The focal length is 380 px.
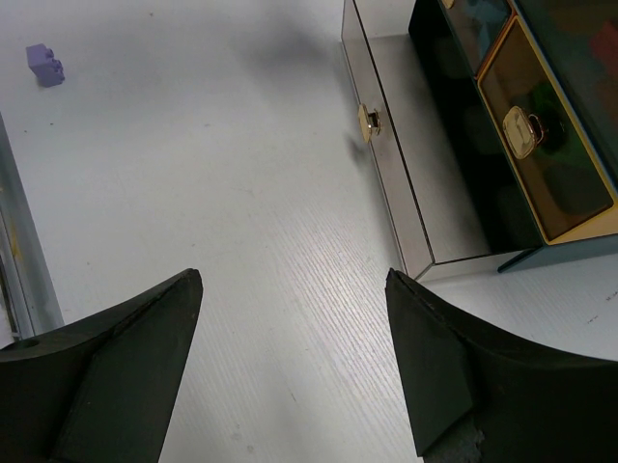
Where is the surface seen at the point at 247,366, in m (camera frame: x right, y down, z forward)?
(-0.054, 0.114, 0.332)

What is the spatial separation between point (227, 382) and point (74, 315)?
0.156 m

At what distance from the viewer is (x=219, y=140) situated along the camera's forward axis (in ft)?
1.376

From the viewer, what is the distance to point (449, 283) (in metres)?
0.364

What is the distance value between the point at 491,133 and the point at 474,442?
41.0 cm

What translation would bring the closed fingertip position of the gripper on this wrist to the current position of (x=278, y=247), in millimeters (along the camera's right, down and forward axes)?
(-24, -6, 225)

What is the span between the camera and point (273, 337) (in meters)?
0.342

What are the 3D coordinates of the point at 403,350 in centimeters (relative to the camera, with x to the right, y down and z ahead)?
(3.1, 3.8, 12.5)

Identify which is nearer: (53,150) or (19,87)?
(53,150)

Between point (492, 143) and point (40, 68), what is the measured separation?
1.691 feet

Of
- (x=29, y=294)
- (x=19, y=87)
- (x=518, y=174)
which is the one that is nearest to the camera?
(x=518, y=174)

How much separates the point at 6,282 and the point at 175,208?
0.171m

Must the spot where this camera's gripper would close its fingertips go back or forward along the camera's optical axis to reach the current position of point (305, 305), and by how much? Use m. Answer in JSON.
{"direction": "forward", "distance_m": 0.204}

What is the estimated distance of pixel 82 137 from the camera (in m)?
0.419

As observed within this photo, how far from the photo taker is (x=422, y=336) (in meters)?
0.105

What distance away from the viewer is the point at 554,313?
35.4cm

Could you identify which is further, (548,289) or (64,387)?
(548,289)

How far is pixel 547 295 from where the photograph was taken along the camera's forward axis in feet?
1.182

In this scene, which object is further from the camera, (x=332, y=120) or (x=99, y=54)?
(x=99, y=54)

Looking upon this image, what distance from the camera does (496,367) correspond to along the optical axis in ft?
0.211

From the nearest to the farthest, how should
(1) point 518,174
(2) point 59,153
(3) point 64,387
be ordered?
(3) point 64,387, (1) point 518,174, (2) point 59,153

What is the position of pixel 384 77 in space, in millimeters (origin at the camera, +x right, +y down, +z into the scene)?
(92, -194, 456)

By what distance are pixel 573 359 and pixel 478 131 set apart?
40.3cm

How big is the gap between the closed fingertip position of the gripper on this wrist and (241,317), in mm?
214

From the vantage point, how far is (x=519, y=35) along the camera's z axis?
28.2 centimetres

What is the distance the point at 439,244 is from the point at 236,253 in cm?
20.3

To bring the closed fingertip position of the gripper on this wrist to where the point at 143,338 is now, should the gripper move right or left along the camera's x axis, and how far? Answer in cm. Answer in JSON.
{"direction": "left", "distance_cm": 3.7}
